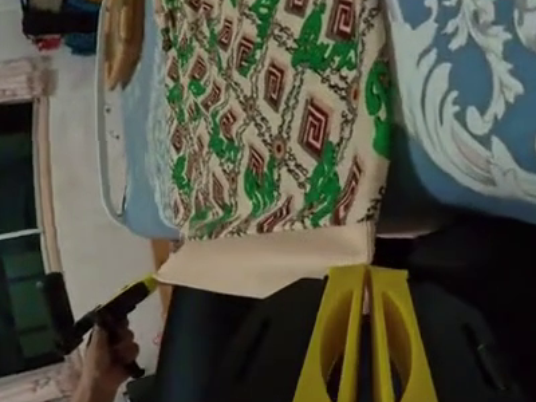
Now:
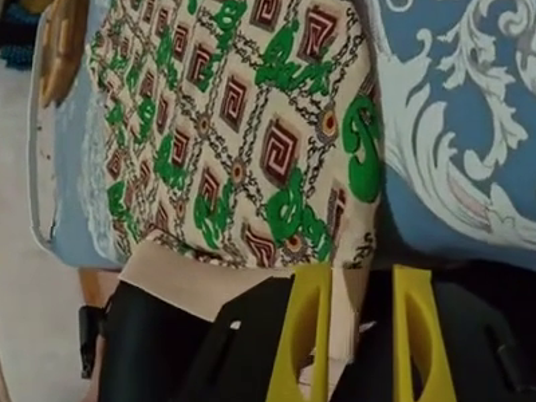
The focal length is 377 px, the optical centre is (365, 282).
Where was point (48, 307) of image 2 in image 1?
[122, 276]
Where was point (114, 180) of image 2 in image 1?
[177, 154]
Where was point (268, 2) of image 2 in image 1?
out of view
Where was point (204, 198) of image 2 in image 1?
[252, 172]
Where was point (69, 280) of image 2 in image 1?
[141, 250]
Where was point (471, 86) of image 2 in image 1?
[472, 46]
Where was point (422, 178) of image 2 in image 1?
[430, 136]
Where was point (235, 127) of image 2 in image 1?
[275, 108]
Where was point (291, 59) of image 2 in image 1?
[321, 40]
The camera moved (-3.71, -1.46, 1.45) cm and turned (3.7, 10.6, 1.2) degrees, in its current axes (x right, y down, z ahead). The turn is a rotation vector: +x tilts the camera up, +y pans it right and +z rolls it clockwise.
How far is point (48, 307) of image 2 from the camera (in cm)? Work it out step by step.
In image 1: (122, 276)
Lens distortion: too large to triangulate
Estimated depth ≈ 277.0 cm
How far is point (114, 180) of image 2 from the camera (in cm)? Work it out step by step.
In image 1: (177, 154)
Lens distortion: too large to triangulate
Estimated depth ≈ 62.3 cm
